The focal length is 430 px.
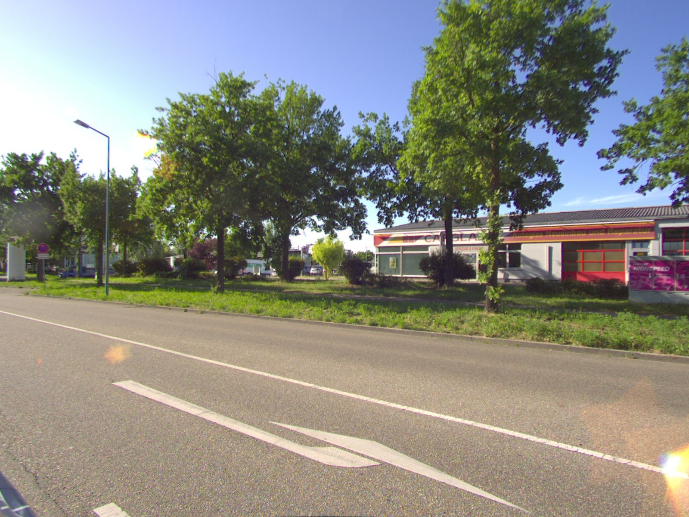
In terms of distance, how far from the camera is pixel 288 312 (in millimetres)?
13878

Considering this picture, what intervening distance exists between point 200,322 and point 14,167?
99.4ft

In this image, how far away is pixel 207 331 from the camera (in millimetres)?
10905

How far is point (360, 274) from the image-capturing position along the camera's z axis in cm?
2595

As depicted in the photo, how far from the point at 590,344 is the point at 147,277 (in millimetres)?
41874

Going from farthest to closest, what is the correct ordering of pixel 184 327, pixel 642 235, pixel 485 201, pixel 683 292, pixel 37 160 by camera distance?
pixel 37 160 → pixel 642 235 → pixel 683 292 → pixel 485 201 → pixel 184 327

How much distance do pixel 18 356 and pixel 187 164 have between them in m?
11.0

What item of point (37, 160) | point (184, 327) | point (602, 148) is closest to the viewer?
point (184, 327)

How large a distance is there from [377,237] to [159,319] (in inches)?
1001

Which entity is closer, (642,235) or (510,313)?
(510,313)

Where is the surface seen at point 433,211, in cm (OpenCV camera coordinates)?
(439, -225, 2152)

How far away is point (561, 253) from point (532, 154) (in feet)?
67.0

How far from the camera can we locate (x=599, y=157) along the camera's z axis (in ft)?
58.0

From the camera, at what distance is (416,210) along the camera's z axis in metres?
22.4

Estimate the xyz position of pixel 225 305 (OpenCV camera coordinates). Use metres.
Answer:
(-4.52, 1.74, 16.12)

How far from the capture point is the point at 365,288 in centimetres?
2552

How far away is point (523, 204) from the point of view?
18.8m

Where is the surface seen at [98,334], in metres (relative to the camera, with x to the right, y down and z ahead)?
(-5.82, 1.75, 9.95)

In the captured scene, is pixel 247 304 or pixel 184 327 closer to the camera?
pixel 184 327

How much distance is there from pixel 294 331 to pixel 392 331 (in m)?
2.58

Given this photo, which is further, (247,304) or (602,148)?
(602,148)

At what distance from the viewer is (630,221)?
87.5 feet

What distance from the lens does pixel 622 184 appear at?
1673cm
